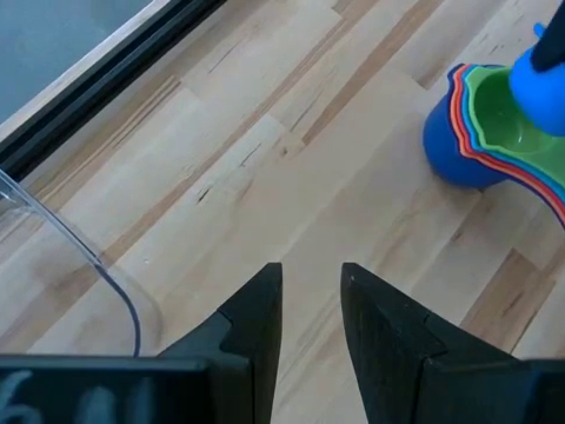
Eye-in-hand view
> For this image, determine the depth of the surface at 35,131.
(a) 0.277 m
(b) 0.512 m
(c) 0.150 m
a
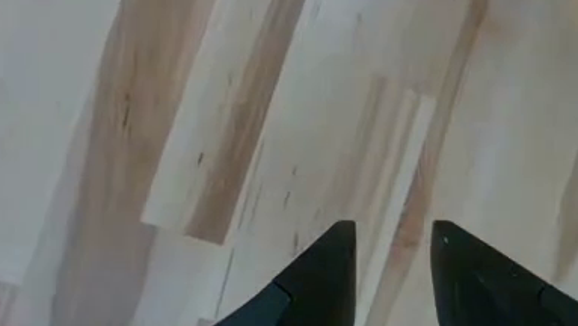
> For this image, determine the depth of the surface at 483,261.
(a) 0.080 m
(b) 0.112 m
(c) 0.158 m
a
